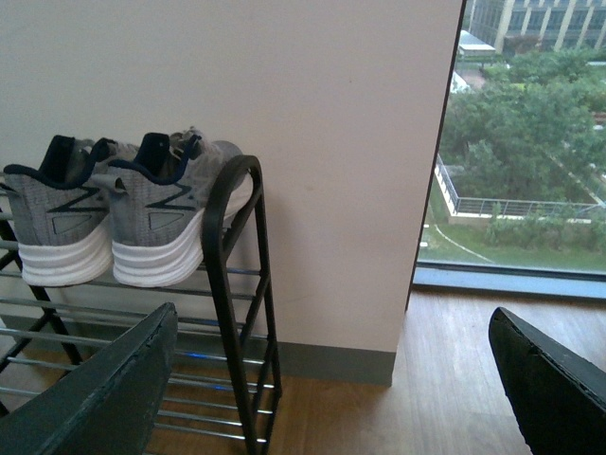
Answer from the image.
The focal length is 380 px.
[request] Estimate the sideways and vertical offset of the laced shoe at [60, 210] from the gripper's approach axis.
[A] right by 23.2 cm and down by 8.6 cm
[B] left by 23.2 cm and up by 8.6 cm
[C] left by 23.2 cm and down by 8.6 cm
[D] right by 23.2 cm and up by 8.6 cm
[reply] C
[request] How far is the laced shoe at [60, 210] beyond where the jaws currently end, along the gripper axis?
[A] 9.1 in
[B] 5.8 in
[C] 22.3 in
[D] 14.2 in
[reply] A
